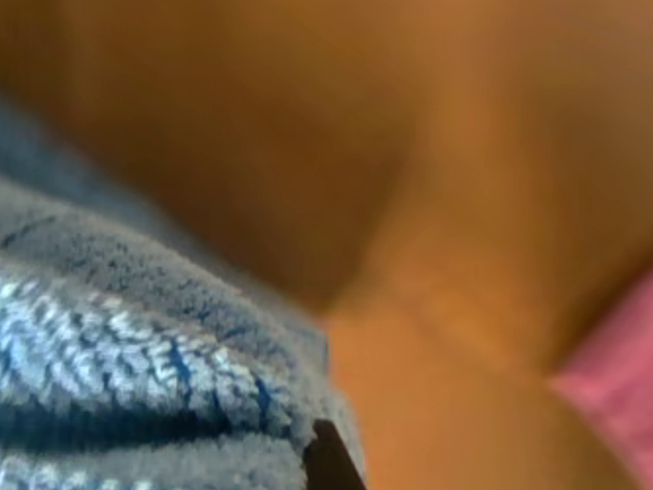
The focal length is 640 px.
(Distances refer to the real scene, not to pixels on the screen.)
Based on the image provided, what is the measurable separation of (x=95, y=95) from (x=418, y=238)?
18.9 centimetres

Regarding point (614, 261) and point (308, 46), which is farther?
point (614, 261)

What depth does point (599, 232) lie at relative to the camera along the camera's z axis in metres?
0.40

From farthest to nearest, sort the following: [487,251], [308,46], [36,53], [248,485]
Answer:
1. [487,251]
2. [308,46]
3. [36,53]
4. [248,485]

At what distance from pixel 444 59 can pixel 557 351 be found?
0.19 metres

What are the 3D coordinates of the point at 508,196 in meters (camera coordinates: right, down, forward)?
(0.106, -0.028, 0.380)

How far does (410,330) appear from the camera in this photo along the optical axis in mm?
364

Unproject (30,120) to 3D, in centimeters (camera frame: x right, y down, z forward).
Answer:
(-14.3, -6.0, 29.7)

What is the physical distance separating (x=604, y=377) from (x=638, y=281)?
0.214 feet

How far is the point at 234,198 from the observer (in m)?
0.33

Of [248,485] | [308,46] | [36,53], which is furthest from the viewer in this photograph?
[308,46]

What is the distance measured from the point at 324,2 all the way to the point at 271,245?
134mm

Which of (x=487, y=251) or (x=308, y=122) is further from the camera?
(x=487, y=251)

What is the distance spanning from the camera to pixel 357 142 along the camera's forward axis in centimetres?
35.0

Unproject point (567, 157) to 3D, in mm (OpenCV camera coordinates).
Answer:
(144, -53, 391)

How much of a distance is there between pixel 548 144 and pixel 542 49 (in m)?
0.06

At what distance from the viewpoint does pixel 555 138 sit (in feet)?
1.27

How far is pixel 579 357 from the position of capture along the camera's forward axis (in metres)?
0.40

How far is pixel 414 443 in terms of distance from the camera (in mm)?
368

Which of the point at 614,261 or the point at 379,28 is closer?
the point at 379,28

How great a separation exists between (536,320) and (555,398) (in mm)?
50

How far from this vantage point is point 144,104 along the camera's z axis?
1.031ft

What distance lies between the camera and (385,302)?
0.36 metres
